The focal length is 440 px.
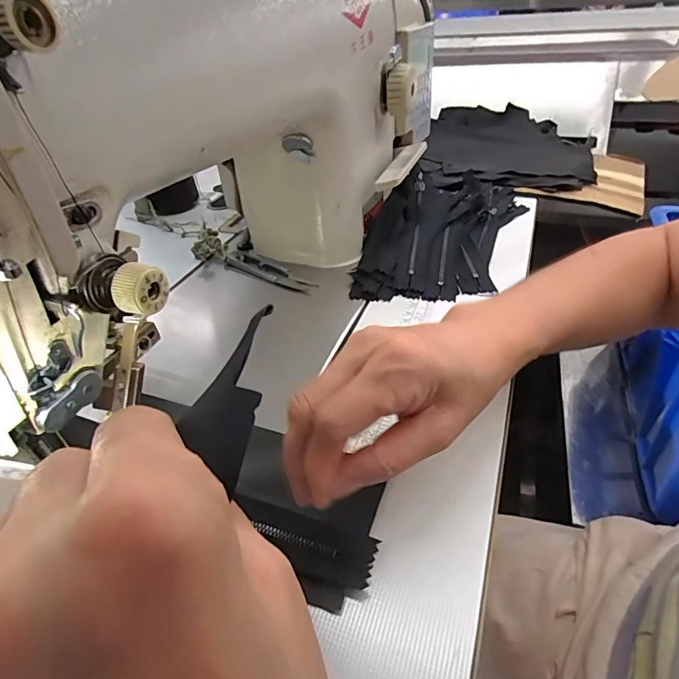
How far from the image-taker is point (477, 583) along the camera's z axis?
20.0 centimetres

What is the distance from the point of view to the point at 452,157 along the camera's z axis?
0.565m

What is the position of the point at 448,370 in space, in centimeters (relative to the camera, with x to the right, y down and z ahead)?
(4.6, 1.3, 18.5)

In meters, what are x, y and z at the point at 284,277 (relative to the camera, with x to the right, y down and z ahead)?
(-0.050, -0.057, 0.406)

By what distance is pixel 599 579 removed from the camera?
0.341 meters

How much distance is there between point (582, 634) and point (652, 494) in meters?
0.242

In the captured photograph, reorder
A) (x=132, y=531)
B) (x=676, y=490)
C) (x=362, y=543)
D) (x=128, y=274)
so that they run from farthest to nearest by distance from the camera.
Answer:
(x=676, y=490) → (x=362, y=543) → (x=128, y=274) → (x=132, y=531)

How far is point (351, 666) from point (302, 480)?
0.077m

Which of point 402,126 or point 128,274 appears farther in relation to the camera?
point 402,126

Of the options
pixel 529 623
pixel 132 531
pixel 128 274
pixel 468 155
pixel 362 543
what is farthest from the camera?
pixel 468 155

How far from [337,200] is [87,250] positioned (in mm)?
252

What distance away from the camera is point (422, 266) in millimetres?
394

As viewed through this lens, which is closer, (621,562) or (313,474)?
(313,474)

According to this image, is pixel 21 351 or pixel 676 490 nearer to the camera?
pixel 21 351

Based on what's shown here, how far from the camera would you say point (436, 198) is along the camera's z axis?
492 mm

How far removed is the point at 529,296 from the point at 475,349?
2.78 inches

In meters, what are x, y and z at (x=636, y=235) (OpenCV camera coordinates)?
(0.207, -0.073, 0.310)

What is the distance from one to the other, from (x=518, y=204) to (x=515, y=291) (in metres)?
0.284

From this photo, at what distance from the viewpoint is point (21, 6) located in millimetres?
117

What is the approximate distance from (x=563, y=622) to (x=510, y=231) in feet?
1.152

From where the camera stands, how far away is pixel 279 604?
0.082 m

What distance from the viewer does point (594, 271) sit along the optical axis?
0.286 meters

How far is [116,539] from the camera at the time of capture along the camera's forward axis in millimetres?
65
